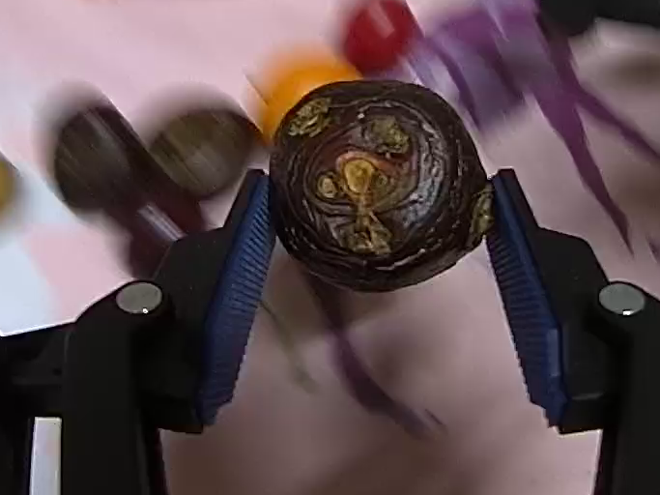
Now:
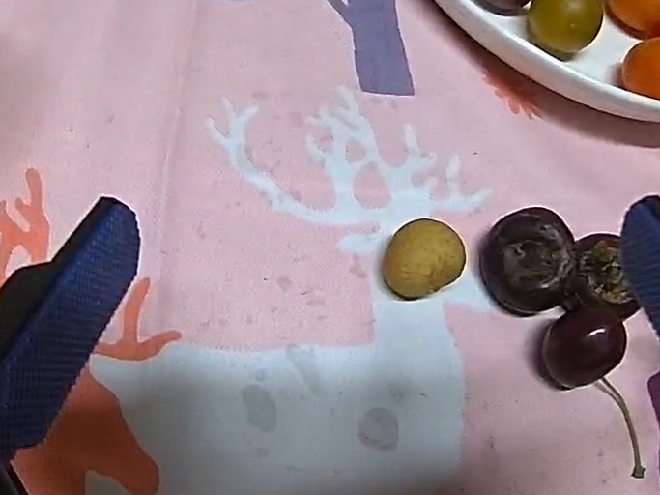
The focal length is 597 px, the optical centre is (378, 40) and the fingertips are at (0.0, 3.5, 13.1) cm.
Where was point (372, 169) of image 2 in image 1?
out of view
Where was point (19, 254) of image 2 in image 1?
out of view
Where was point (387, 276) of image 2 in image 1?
out of view
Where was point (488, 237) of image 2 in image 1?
[54, 145]
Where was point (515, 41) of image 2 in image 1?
out of view
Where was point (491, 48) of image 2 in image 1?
out of view
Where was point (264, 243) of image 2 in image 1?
out of view
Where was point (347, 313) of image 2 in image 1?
out of view
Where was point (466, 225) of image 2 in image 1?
[31, 136]
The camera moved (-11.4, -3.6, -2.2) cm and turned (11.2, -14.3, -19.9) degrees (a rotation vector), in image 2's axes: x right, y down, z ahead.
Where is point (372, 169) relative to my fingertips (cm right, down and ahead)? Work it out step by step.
Same point in image 1: out of view, so can't triangulate
Depth by eye ≈ 22.2 cm
Right of the camera = (x − centre x) × depth / focal length = (372 − 378) × 22.2 / 597 = -0.2 cm
Down from the camera = (y − centre y) × depth / focal length = (169 − 40) × 22.2 / 597 = 4.8 cm
Offset = (right, down, depth) − fingertips = (-0.2, 4.8, 22.2) − (0.0, 3.5, 13.1) = (-0.2, 1.3, 9.1) cm
Between the fingers? no
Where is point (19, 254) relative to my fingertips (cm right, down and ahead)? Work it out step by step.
Same point in image 1: out of view, so can't triangulate
Depth by eye ≈ 15.5 cm
Right of the camera ≈ -11.4 cm
Down from the camera ≈ 6.8 cm
Offset = (right, down, depth) − fingertips = (-11.4, 6.8, 15.5) − (0.0, 3.5, 13.1) = (-11.4, 3.3, 2.4) cm
Between the fingers? no
